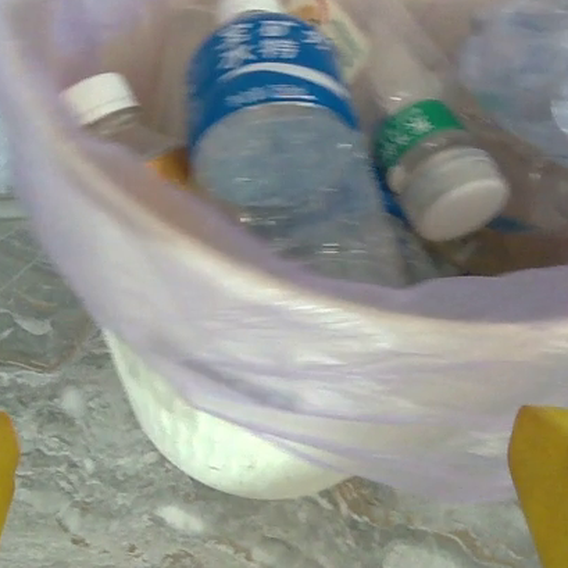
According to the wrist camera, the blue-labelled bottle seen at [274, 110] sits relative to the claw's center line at 0.032 metres up.
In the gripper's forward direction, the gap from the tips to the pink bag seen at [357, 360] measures 0.035 metres.
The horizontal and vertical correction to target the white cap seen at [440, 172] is 0.072 metres to the right and 0.001 metres up.
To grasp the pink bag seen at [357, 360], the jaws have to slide right.
